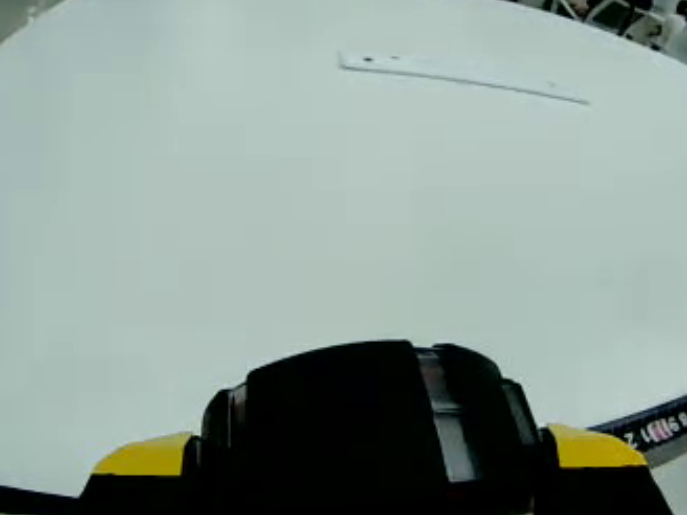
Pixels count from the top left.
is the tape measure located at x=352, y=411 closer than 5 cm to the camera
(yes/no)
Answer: no
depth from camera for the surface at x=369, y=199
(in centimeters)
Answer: Looks like 26.3 cm.
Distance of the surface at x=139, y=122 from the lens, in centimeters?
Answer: That's 29.4 cm.
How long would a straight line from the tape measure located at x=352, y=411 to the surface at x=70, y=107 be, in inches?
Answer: About 13.8 in apart.
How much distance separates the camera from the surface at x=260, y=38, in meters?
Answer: That's 0.441 m.
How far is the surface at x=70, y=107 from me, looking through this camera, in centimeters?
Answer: The camera is 30.1 cm from the surface at x=70, y=107.
